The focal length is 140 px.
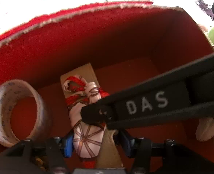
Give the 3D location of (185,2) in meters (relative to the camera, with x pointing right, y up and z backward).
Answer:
(0.351, 0.385, -0.438)

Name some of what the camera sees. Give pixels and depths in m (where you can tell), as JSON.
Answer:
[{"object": "tan strap", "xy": [81, 72]}, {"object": "red box", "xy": [96, 41], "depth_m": 0.179}]

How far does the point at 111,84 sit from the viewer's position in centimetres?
23.9

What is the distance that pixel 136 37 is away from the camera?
0.647ft

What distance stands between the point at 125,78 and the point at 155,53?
0.258 ft

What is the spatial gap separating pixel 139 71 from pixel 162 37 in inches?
3.07

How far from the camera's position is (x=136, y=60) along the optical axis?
0.262 meters

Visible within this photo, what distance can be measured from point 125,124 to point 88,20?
0.119 m

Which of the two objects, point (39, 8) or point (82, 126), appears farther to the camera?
point (39, 8)

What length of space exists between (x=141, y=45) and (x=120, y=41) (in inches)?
1.89

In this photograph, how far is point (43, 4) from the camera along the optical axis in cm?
30.3

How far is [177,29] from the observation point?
0.179 m

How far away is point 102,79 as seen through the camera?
0.242m

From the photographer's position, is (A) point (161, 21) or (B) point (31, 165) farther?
(A) point (161, 21)

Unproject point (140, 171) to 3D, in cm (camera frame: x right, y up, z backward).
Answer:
(1.8, -4.3, -5.9)

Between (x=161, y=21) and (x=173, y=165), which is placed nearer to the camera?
(x=173, y=165)

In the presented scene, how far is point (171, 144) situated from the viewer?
0.289 feet

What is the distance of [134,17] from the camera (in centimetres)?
15.6
